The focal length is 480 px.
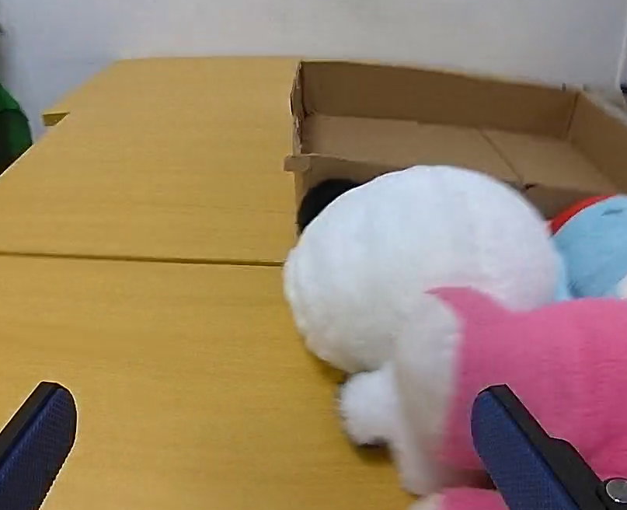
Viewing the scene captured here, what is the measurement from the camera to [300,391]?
0.948 feet

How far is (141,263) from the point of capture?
38.5cm

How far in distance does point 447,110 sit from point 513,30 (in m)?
0.56

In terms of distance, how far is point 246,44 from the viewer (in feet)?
3.43

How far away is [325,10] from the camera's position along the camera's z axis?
1.00 metres

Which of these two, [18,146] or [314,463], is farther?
[18,146]

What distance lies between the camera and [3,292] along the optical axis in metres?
0.34

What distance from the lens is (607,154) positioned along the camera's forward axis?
0.56 metres

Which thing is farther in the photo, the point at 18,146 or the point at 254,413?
the point at 18,146

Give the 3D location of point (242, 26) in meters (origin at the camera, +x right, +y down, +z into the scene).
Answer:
(-0.161, -0.536, 1.018)

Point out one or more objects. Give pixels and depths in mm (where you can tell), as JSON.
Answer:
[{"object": "blue-and-white plush", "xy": [623, 248]}, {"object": "white plush", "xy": [413, 256], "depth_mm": 216}, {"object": "cardboard box", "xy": [437, 116], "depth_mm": 684}]

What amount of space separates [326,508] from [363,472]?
0.100ft

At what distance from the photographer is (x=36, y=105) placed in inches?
42.94

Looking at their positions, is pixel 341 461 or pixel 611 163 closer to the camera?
pixel 341 461

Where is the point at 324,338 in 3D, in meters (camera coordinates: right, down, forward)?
(0.006, 0.046, 0.259)

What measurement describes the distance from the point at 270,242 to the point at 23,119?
3.497ft

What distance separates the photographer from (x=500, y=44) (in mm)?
1041

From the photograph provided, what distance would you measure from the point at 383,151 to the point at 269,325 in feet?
1.06
